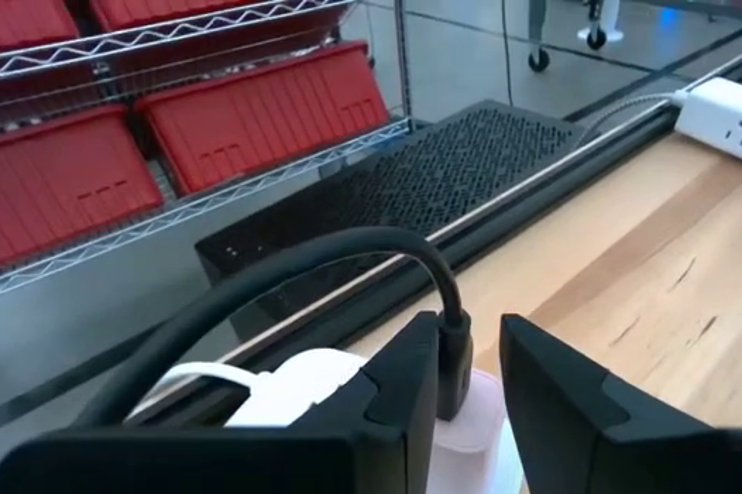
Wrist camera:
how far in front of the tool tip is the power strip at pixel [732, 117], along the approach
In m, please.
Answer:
0.291 meters
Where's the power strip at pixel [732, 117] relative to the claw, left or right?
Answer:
right
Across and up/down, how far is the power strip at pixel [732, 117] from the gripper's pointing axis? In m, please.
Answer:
right 0.235 meters and up 0.038 meters
